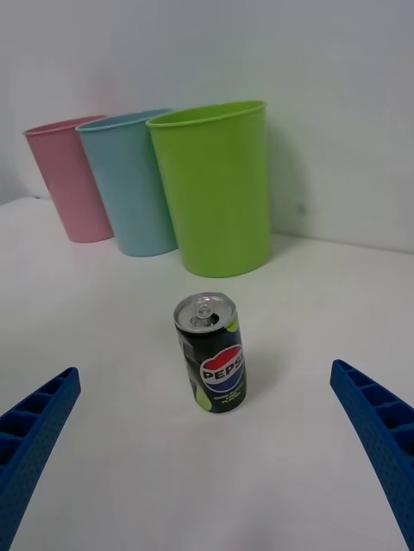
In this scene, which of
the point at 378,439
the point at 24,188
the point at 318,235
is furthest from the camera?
the point at 24,188

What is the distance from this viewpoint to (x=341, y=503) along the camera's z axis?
0.771 feet

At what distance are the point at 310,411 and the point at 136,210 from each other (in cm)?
40.4

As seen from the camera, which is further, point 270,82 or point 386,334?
point 270,82

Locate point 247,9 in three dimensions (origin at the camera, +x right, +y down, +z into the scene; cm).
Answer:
(5.9, -36.4, 45.3)

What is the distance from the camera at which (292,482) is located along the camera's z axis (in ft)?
0.826

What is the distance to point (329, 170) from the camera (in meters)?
0.498

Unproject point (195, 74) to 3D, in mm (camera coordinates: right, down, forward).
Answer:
(-13, -330, 543)

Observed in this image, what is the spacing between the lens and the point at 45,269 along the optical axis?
2.054 feet

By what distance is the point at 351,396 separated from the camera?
0.120m

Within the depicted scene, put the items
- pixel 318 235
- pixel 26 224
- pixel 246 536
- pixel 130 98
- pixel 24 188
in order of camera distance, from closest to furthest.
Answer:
pixel 246 536 < pixel 318 235 < pixel 130 98 < pixel 26 224 < pixel 24 188

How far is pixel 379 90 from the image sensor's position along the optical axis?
41.5 centimetres

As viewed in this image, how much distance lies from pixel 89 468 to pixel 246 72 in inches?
21.09

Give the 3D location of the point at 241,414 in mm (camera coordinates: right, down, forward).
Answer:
(34, 124, 308)

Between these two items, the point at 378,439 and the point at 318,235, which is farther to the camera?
the point at 318,235

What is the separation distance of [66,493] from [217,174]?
1.203 feet

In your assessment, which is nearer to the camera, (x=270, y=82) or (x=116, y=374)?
(x=116, y=374)

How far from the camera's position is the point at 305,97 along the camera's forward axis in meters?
0.466

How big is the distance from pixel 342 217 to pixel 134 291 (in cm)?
33.9

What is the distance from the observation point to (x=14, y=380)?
0.389 m

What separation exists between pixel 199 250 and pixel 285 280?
13.1 cm

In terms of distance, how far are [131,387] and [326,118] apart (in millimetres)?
430

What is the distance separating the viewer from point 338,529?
223 millimetres
